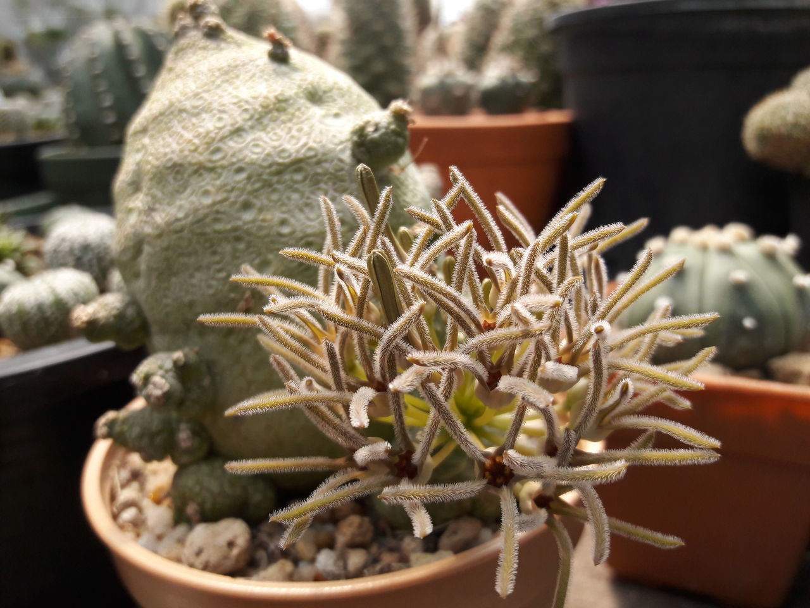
Estimate how far from the lens the blurred potted plant at (100, 106) is. Answer: 76.3 centimeters.
is pixel (730, 64) further away than 100 centimeters from cam
(yes/no) Answer: No.
How far from the camera would you say pixel (266, 228) is? Answer: 42.9 centimeters.
If you stretched a string from the blurred potted plant at (100, 106) straight to pixel (744, 39), how long would it be? Answer: 47.5 centimeters.
Depth reading at pixel (744, 39)? Answer: 63.5 centimeters.
Determine whether pixel (188, 392) is positioned at a distance of less than 80 centimeters from the camera. (yes/no) Answer: Yes.
